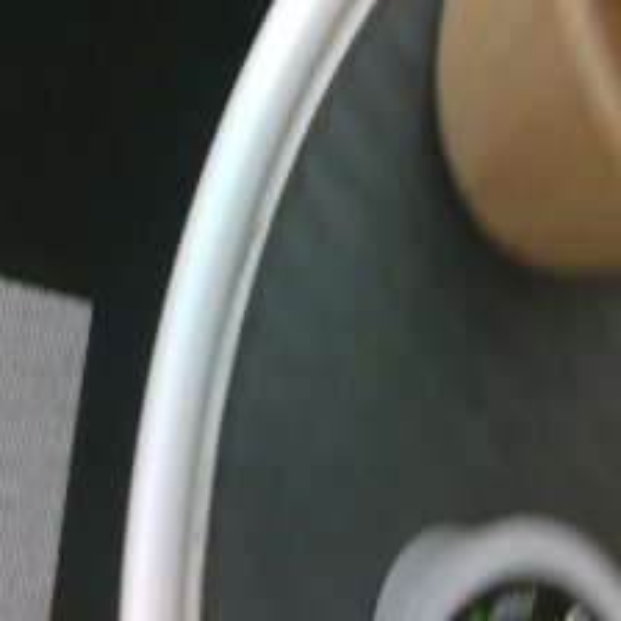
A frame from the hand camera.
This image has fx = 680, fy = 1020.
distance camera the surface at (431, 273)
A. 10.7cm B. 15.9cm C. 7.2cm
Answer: B
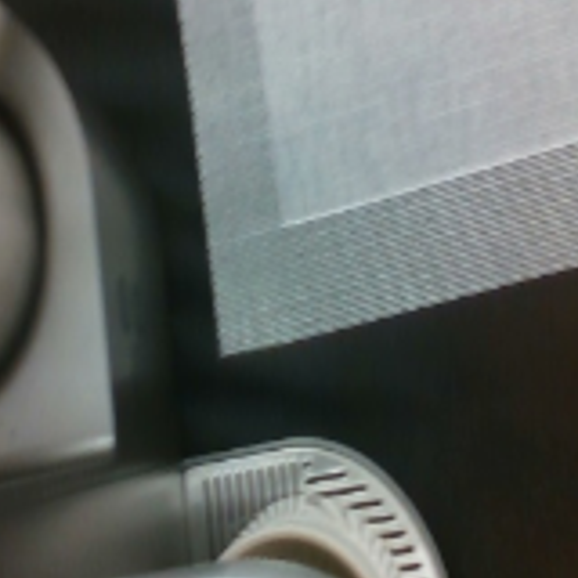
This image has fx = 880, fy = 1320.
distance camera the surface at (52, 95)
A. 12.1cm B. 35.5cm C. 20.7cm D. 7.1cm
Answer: B
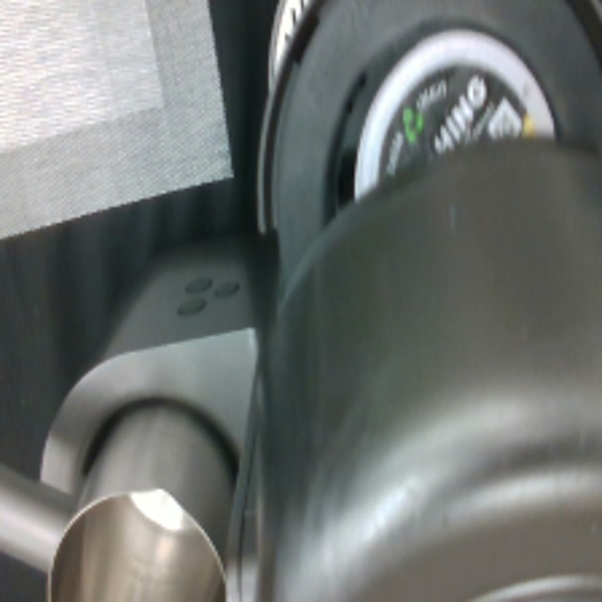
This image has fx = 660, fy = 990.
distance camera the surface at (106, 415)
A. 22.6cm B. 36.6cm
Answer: B
